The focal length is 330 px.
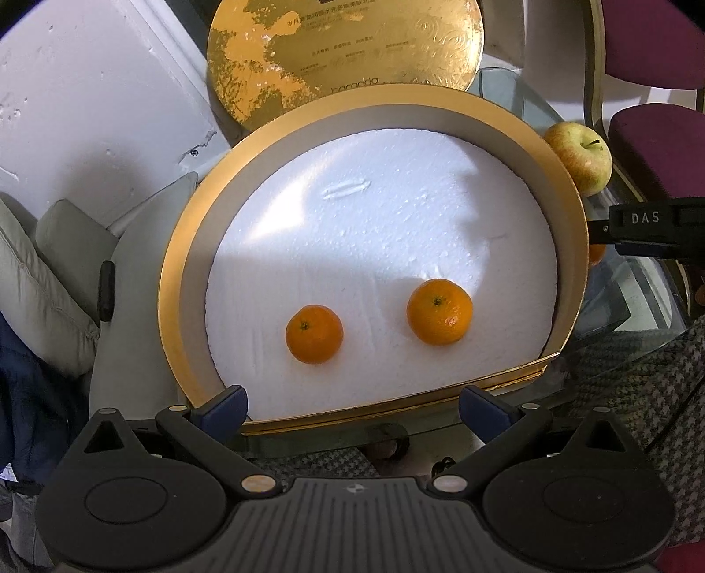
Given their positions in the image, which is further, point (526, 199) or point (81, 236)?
point (81, 236)

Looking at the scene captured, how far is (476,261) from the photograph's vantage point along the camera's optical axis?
0.25m

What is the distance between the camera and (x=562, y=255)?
0.727 feet

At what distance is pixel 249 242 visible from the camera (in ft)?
1.09

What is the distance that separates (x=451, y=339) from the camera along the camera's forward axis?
0.22 m

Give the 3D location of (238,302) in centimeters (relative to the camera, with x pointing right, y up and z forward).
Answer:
(-11.7, 0.6, 30.7)

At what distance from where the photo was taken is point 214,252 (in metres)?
0.34

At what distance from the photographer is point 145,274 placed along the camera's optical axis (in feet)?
1.21

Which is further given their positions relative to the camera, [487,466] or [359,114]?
[359,114]

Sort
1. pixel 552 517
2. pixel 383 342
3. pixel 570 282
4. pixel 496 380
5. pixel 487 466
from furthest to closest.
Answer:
1. pixel 383 342
2. pixel 570 282
3. pixel 496 380
4. pixel 487 466
5. pixel 552 517

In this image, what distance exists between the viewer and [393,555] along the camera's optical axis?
40mm

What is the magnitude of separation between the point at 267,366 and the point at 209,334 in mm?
80

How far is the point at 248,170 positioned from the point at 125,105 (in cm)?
27.0

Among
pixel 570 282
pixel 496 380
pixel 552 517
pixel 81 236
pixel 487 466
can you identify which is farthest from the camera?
pixel 81 236

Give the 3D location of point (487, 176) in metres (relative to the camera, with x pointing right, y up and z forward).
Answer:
(0.125, 0.128, 0.281)

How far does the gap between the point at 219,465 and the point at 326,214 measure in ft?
0.92

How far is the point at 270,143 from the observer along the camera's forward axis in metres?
0.33

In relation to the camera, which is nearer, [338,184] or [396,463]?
[338,184]

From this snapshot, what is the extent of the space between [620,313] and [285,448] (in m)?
0.33

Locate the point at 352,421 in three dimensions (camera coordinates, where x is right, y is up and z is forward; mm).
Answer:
(-4, -74, 207)

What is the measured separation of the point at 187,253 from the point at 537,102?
19.92 inches

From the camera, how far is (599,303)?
23.2 cm

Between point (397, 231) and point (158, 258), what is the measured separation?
31.0 centimetres
